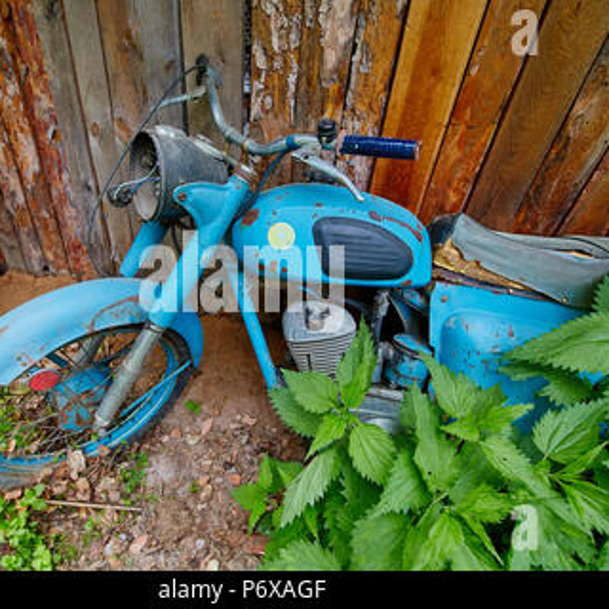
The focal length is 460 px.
Please work out how wide the brake lever at pixel x=326, y=168 is. Answer in cm. A rough figure will do. Say it as you would aloud.
Answer: two centimetres
Give me the longest visible dimension of the blue handlebar grip. Answer in cm. A rough figure will do. Say it as you would aloud.
Answer: fourteen centimetres
How wide do my fingers need to spread to hold the blue handlebar grip? Answer in cm. A rough figure will do. Say it as you would aloud.
Answer: three centimetres
From the motorcycle front wheel at pixel x=56, y=408, how far is the blue handlebar grip at pixel x=381, y=147? Answer in cm. A rough figure will do. Say it as you would aloud.
Answer: ninety-two centimetres
